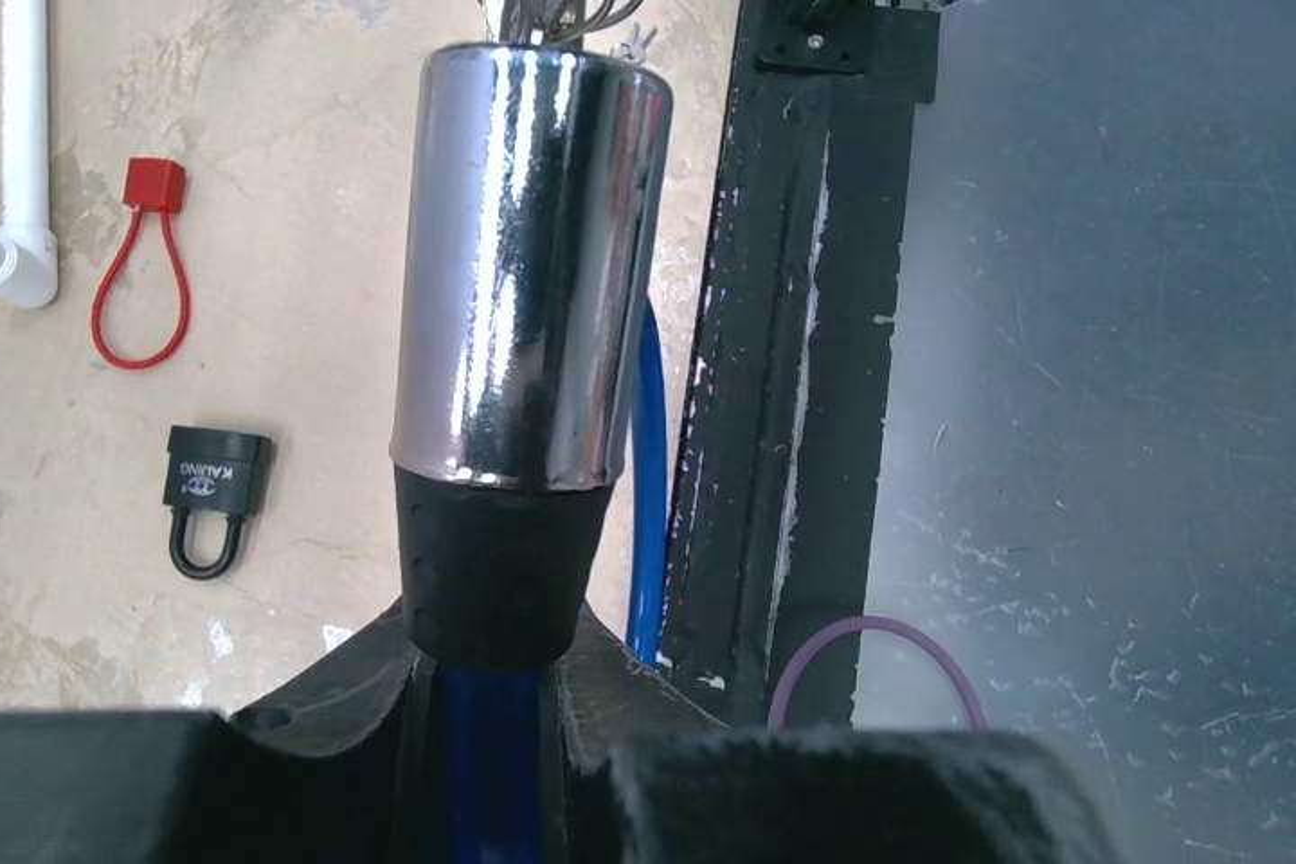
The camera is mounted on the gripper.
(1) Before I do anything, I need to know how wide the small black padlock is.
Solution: Approximately 0.055 metres
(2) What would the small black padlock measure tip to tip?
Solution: Approximately 0.087 metres
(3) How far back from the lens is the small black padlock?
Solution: Approximately 0.446 metres
